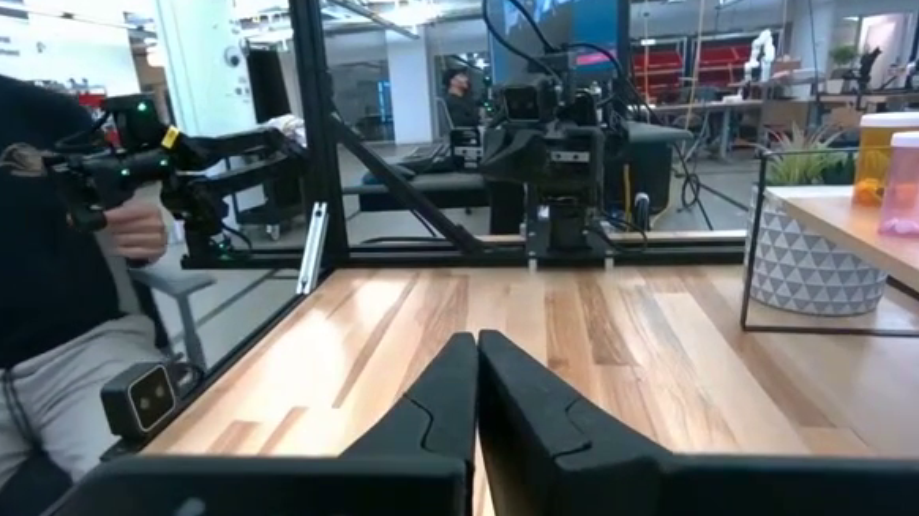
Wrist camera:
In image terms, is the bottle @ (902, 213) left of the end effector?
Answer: No
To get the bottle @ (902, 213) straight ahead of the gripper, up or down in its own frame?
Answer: Down
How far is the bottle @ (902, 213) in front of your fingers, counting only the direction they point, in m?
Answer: 0.229 m
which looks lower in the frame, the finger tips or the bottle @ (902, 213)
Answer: The finger tips
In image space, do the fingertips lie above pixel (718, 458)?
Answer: Yes
